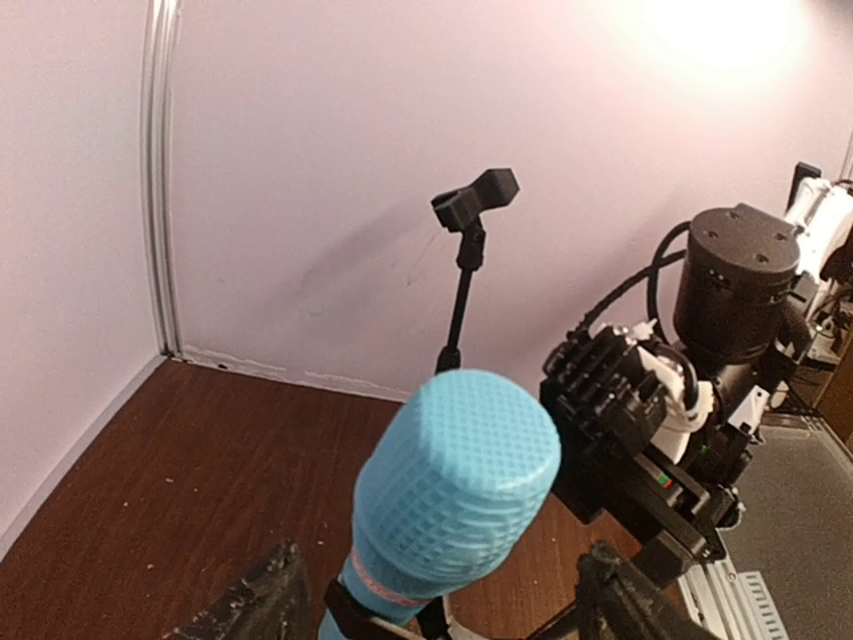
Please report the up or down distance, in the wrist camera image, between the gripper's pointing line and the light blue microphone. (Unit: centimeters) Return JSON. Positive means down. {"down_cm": -3}
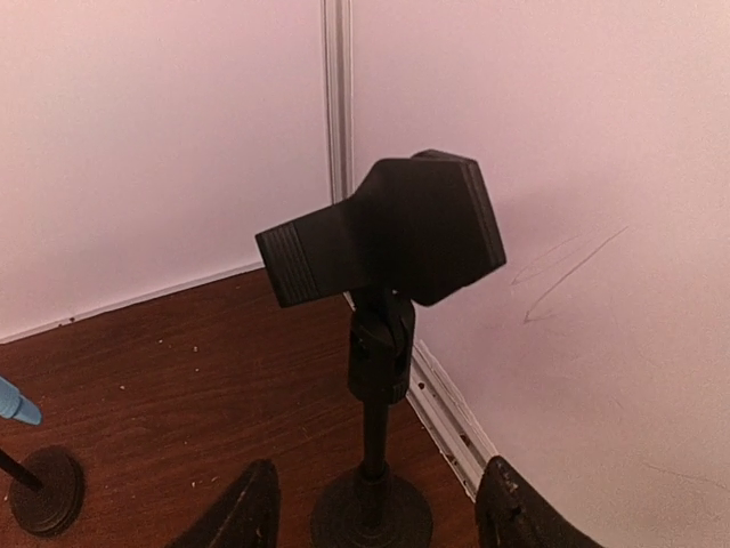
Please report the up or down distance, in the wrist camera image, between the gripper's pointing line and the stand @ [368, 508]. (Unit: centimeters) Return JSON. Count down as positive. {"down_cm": 16}
